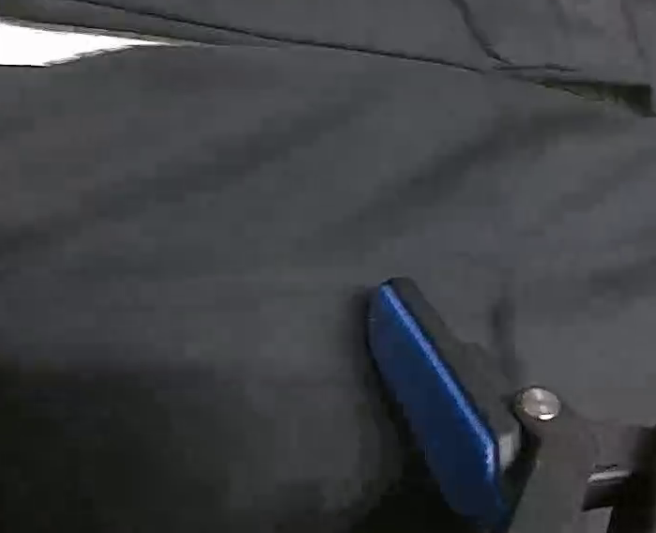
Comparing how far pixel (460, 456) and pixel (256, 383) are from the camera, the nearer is pixel (460, 456).
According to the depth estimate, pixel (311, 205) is 15.5 centimetres from the camera.
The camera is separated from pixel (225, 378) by 12.8 centimetres.
